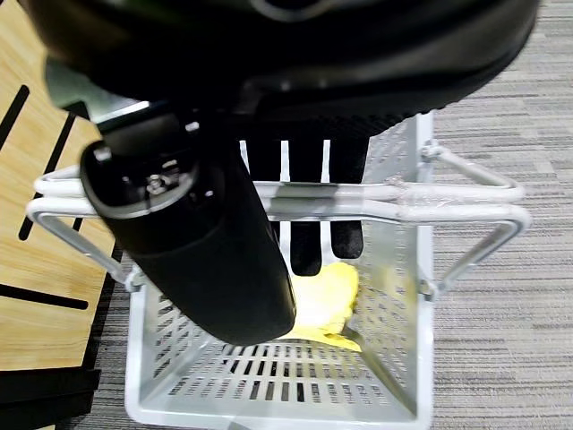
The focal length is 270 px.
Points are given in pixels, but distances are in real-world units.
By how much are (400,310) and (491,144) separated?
2.397ft

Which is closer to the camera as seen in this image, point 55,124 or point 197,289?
point 197,289

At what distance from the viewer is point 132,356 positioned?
0.247 metres

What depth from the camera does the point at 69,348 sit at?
504 millimetres

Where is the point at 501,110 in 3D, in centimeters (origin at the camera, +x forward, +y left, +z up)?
(78.8, -63.5, 33.4)

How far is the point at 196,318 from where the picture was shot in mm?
83

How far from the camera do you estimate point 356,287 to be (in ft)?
1.320

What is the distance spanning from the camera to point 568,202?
65.1cm

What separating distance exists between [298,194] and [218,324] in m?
0.057

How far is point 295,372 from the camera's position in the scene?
0.980ft

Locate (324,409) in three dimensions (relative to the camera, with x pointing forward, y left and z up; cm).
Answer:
(24.5, -3.5, -17.0)

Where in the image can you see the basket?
(394, 359)

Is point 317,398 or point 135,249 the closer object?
point 135,249

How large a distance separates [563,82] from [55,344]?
1468 mm

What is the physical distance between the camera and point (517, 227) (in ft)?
0.413

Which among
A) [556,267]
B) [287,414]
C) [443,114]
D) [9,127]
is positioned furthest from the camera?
[443,114]

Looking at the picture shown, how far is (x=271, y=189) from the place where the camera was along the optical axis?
110mm

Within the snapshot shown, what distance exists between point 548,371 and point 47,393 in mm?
931
